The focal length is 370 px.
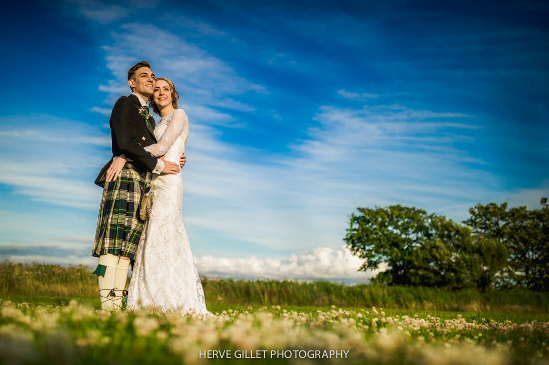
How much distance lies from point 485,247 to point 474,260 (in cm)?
159

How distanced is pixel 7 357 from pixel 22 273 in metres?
22.0

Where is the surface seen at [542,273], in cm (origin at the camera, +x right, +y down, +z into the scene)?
(2454, 838, 3375)

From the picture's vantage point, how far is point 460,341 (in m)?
4.17

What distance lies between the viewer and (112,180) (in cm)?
629

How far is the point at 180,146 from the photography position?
7207 millimetres

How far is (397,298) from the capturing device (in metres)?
21.7

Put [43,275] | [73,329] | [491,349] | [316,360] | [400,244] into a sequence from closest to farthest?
[316,360], [73,329], [491,349], [43,275], [400,244]

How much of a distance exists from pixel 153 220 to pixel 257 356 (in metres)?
4.85

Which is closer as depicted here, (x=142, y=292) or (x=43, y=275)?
(x=142, y=292)

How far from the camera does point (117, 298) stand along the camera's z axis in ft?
20.3

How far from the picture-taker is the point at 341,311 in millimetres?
5371

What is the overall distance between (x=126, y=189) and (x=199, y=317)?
2.53 metres

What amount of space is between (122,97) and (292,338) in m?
5.49

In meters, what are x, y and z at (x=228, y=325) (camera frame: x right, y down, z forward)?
(-0.49, 1.52, 3.92)

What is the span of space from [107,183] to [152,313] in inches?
113

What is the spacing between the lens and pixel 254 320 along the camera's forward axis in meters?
4.05

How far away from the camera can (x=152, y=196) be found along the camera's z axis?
6.80 meters

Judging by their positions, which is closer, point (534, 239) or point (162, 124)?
point (162, 124)

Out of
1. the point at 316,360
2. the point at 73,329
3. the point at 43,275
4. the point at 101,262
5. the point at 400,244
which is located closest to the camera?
the point at 316,360

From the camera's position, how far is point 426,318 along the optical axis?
282 inches

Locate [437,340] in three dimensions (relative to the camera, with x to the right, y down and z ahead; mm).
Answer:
(1804, 1755, 4086)

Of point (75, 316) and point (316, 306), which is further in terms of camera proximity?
point (316, 306)
